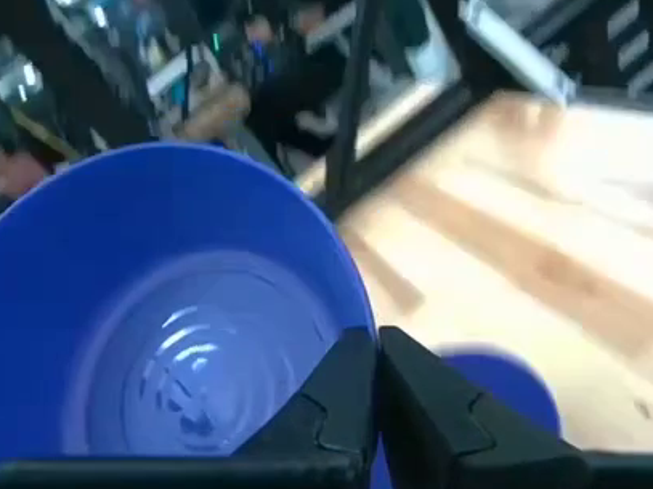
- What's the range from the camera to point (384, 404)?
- I'd estimate 0.092 m.
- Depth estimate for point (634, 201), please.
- Somewhere near 0.356 m.
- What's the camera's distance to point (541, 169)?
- Roughly 0.448 m from the viewpoint.
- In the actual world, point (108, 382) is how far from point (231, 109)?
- Somewhere around 1.767 m.
